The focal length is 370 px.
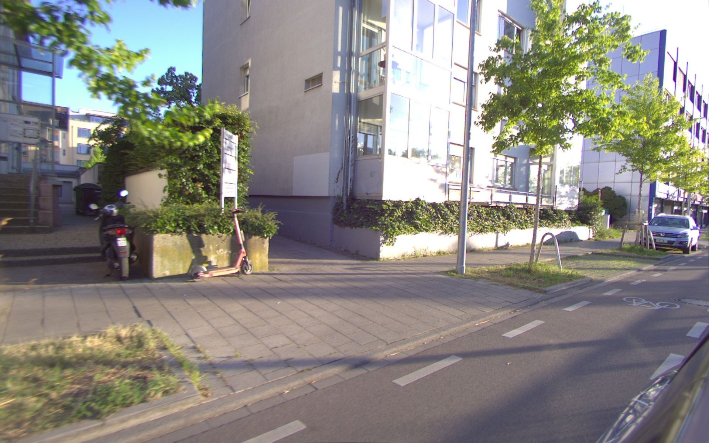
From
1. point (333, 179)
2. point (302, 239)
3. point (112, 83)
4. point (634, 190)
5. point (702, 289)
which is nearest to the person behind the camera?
point (112, 83)

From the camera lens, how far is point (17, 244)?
703 centimetres

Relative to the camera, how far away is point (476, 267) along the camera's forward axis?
8.63 metres

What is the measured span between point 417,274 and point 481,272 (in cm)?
160

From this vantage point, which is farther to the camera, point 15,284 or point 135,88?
point 15,284

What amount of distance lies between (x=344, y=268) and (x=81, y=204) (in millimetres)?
15200

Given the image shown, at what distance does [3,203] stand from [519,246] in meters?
15.4

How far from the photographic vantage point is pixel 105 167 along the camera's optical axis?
12.6 metres

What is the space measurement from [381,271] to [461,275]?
1.67 metres

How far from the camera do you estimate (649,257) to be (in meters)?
13.0

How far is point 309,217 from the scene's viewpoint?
11.5 metres

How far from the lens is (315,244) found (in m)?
10.9

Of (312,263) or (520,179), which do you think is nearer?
(312,263)

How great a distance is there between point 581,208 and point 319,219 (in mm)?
15893

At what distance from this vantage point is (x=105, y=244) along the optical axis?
5952 mm

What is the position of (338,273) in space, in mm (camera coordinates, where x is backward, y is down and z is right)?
(-7273, 1071, -232)

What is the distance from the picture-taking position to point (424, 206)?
10911mm

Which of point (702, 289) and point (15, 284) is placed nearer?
point (15, 284)

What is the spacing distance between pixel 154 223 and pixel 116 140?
8.61 meters

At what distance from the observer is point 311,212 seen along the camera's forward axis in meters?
11.5

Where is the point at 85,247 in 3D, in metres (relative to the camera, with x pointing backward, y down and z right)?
(-7.32, 0.58, -5.28)

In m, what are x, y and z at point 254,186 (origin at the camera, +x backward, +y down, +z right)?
(-14.51, -1.19, -3.76)

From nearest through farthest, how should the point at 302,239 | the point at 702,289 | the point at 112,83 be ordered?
the point at 112,83
the point at 702,289
the point at 302,239
